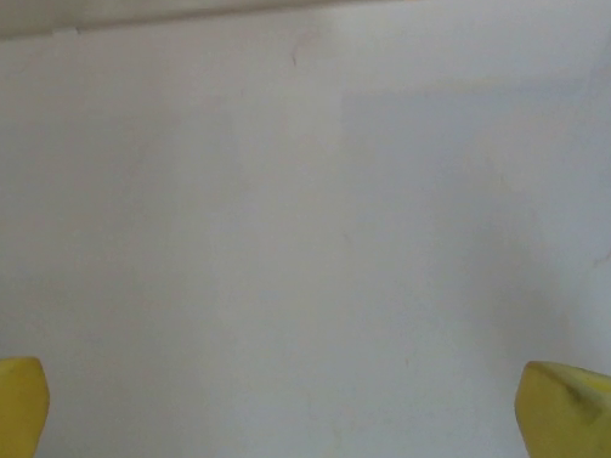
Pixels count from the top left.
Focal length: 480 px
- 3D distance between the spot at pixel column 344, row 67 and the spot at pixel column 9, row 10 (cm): 32
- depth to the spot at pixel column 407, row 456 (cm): 18
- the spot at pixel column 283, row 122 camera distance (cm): 30
